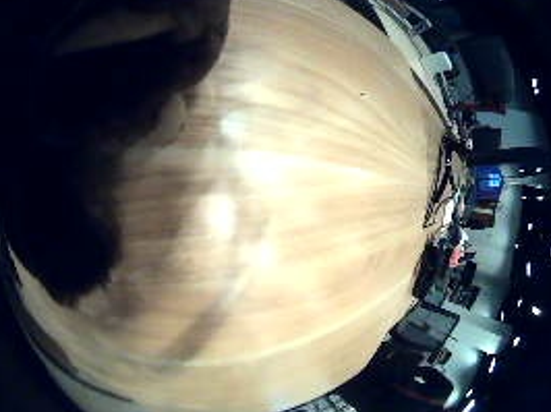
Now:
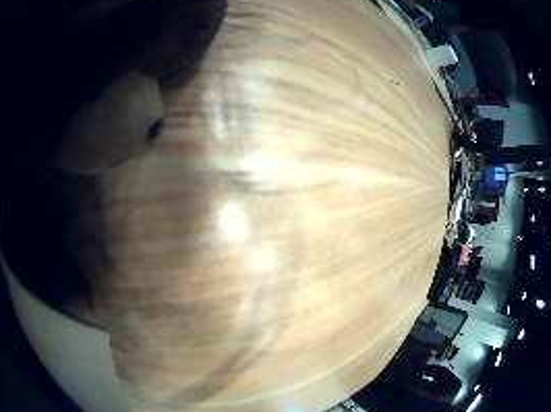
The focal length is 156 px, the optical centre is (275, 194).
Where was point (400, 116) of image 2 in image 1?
[384, 120]
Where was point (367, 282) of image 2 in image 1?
[345, 268]
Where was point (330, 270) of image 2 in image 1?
[307, 250]
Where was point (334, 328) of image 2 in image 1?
[314, 308]
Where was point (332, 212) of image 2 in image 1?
[309, 200]
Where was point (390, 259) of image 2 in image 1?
[369, 250]
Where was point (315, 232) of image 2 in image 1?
[294, 216]
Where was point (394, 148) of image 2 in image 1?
[374, 148]
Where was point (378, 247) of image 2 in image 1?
[355, 236]
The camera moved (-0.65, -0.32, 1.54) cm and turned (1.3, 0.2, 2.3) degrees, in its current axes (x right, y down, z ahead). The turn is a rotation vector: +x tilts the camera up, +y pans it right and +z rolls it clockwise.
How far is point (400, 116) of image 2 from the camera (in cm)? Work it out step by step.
Same point in image 1: (384, 120)
Lens distortion: too large to triangulate
Depth ≈ 8.1 cm
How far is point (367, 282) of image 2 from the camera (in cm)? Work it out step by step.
Same point in image 1: (345, 268)
Lens distortion: too large to triangulate
Depth ≈ 7.7 cm
